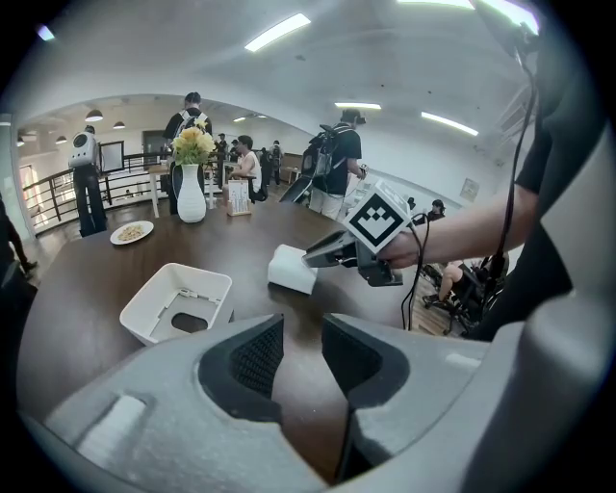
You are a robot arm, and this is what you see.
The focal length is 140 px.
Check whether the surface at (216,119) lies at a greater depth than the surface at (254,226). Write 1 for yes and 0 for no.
1
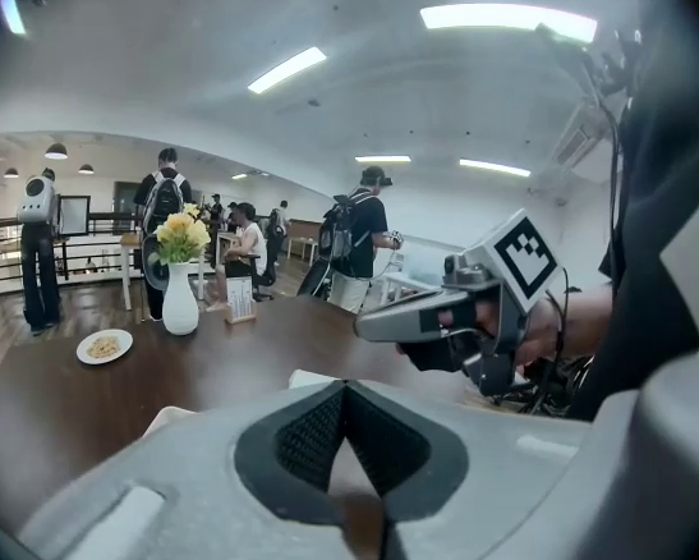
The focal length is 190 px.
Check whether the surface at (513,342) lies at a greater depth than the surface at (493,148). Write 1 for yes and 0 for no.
0
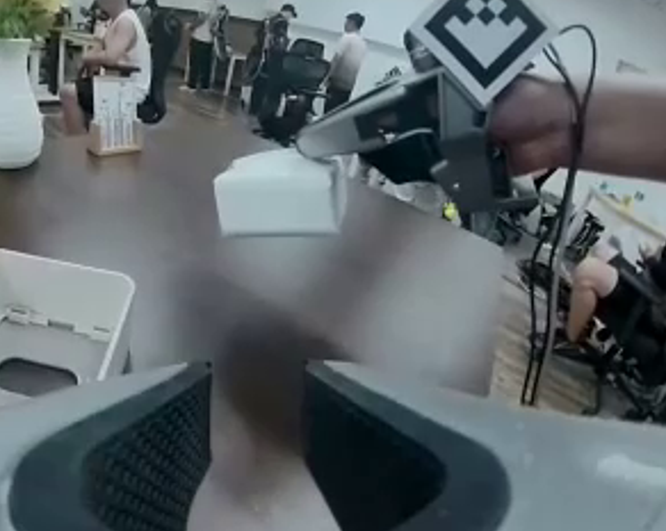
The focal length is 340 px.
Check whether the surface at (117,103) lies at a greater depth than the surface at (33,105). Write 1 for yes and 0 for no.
1
